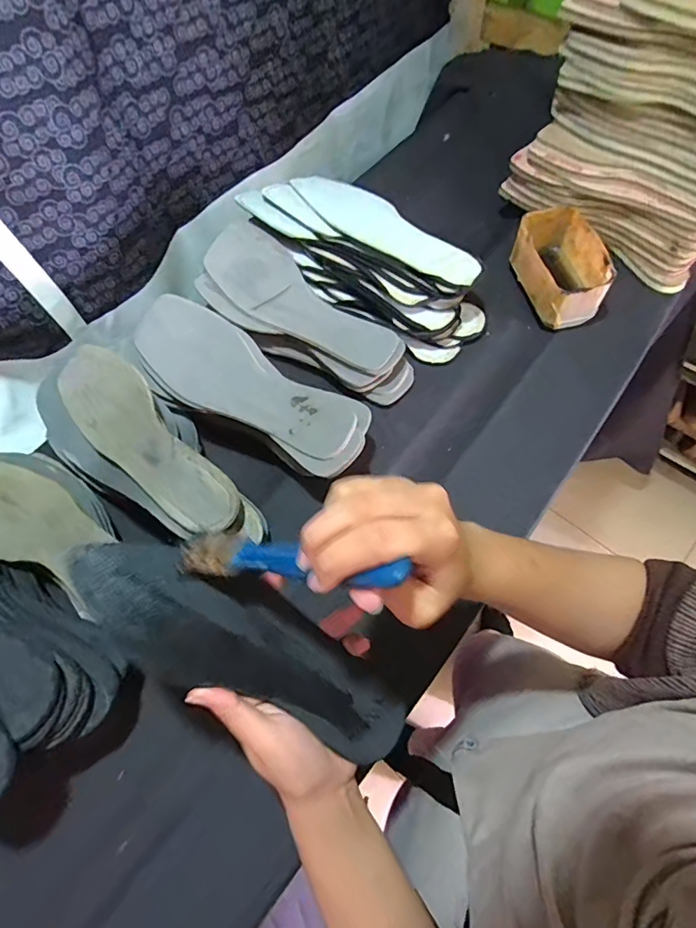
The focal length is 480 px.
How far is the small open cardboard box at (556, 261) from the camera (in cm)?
55.6
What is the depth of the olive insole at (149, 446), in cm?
43.2
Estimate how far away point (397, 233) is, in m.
0.550
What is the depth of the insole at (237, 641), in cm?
30.7
